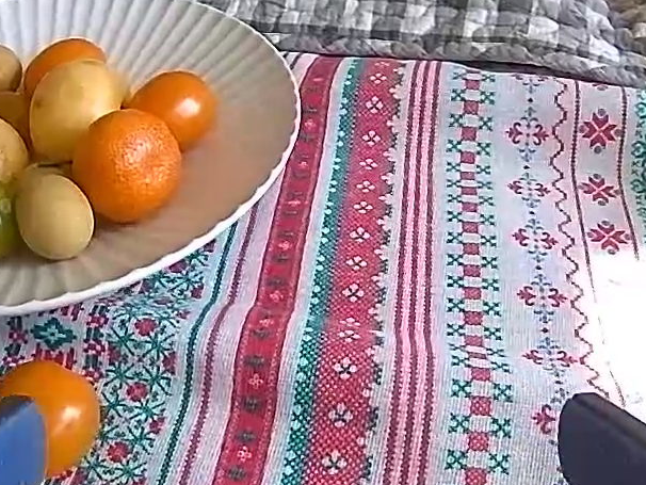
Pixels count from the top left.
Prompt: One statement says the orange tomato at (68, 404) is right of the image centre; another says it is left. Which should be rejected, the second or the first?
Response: the first

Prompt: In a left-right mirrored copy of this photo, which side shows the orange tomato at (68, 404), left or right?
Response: right

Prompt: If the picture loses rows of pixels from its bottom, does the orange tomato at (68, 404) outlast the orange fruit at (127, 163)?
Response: no

